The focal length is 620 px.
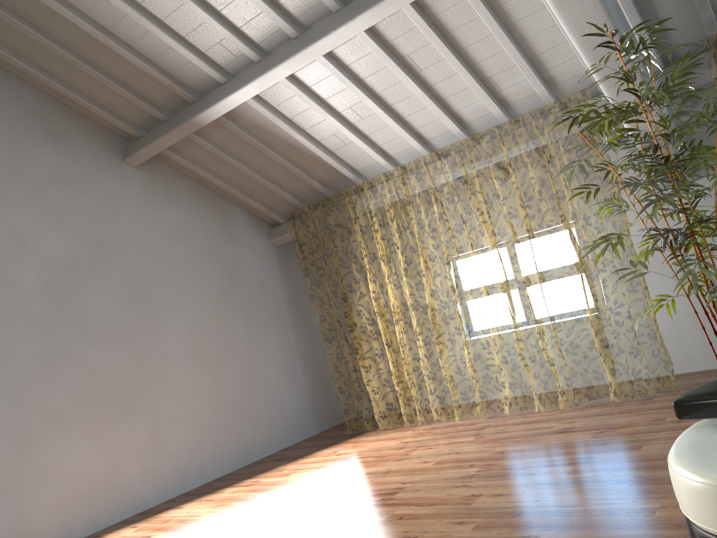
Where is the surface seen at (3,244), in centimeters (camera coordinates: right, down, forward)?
(-288, -20, 505)

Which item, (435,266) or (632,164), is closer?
(632,164)

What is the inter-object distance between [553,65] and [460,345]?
1034cm

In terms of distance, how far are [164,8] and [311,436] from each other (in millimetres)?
4773

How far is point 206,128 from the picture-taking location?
6.04 metres

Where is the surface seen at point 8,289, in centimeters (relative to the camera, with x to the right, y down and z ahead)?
(-282, 17, 499)

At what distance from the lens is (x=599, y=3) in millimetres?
3857

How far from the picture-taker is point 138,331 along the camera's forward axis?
19.1 ft

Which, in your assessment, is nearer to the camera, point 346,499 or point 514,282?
point 346,499

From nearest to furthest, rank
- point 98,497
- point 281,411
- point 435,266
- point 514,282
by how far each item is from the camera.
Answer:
point 98,497 → point 281,411 → point 514,282 → point 435,266

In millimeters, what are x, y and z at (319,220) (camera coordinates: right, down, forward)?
(-1084, -1357, 17319)

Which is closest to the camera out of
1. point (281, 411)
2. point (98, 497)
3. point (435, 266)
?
point (98, 497)

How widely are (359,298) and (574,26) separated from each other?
1306 centimetres

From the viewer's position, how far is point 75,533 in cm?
493

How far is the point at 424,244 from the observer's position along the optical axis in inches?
605

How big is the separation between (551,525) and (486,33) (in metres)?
3.60

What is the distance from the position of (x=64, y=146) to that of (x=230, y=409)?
3.01 meters

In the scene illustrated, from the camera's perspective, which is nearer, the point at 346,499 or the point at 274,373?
the point at 346,499

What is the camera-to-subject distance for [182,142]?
6.26m

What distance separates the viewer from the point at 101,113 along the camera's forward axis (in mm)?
5799

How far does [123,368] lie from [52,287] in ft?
3.10

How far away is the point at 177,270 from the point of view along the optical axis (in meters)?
6.36

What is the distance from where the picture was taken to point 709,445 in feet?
7.45
